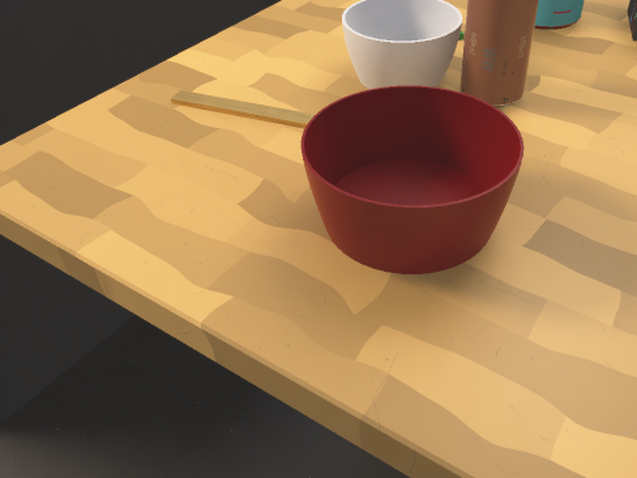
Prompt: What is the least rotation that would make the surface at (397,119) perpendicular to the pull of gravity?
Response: Roughly 80°

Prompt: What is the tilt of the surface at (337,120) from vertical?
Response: Roughly 7°

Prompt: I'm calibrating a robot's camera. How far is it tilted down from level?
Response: Roughly 41°

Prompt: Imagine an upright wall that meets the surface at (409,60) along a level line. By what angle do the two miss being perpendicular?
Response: Roughly 80°

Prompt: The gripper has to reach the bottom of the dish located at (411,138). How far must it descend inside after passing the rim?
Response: Roughly 0.05 m

